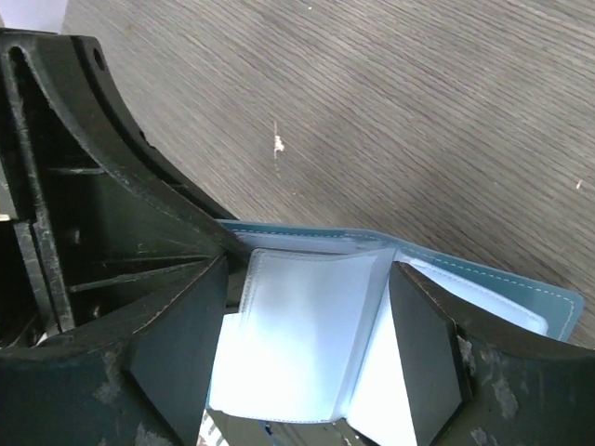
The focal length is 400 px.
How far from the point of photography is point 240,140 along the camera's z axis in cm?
28.1

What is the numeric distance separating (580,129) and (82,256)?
0.652 ft

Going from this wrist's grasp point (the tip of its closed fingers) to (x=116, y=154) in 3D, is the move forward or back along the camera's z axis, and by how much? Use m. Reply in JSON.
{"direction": "back", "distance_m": 0.025}

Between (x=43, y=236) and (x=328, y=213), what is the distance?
153 millimetres

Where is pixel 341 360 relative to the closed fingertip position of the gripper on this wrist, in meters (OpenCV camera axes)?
(0.016, 0.042, 0.023)

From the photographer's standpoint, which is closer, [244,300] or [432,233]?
[244,300]

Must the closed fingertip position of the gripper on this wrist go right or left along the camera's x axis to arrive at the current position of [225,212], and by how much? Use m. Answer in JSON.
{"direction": "left", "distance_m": 0.032}

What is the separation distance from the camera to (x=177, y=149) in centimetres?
32.4

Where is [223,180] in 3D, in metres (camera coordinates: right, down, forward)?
(-0.053, -0.031, 0.294)

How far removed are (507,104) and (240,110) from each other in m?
0.17

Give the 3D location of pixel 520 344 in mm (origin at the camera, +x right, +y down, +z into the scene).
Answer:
(40, 22, 70)

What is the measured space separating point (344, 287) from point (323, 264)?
1.4 centimetres

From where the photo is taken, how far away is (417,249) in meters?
0.17

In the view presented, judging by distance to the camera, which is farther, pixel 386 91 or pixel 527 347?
pixel 386 91

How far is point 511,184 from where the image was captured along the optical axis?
179 mm

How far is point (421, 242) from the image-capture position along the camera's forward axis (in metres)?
0.21

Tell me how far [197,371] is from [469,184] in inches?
5.81

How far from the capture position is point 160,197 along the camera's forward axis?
0.13 m

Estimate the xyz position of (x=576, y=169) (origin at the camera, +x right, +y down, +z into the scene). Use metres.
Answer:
(0.118, -0.023, 0.164)

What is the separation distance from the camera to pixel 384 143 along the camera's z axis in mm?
216

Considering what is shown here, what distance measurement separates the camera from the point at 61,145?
0.12m

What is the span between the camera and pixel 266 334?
0.538 feet

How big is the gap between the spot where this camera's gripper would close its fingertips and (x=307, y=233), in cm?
2.0

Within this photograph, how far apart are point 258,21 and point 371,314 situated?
0.20 meters

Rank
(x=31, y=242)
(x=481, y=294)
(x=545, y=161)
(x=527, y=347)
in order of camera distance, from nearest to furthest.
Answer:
(x=527, y=347) → (x=31, y=242) → (x=481, y=294) → (x=545, y=161)

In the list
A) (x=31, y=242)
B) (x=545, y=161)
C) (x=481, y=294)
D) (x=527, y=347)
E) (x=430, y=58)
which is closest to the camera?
(x=527, y=347)

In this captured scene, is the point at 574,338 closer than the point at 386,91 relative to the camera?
Yes
